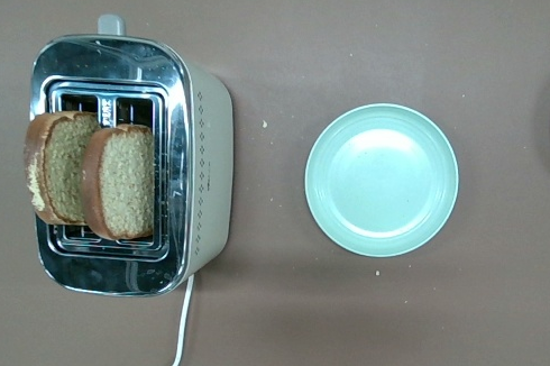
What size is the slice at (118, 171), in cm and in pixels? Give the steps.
Actual span ≈ 10.1 cm
Edges: (118, 126), (118, 238)
Apparent span = 238 − 126 = 112 px
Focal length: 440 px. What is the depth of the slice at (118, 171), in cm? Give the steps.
Depth = focal length × actual span / apparent span = 440 × 10.1 / 112 = 39.7 cm
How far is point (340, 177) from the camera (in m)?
0.58
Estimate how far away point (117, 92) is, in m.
0.40
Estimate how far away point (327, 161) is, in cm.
57.4
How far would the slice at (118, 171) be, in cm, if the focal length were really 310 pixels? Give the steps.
Depth = focal length × actual span / apparent span = 310 × 10.1 / 112 = 28.0 cm
